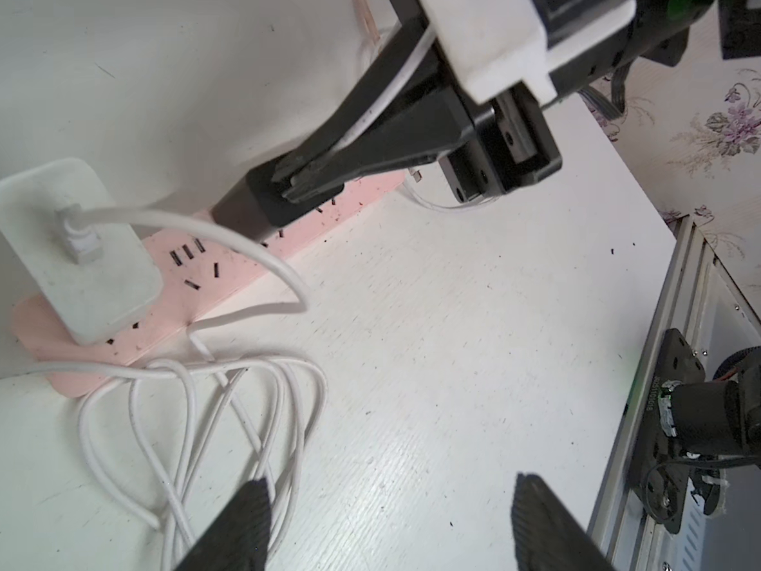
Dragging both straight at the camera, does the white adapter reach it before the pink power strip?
Yes
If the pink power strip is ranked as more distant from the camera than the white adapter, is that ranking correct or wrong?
Correct
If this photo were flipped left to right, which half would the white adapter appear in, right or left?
Right
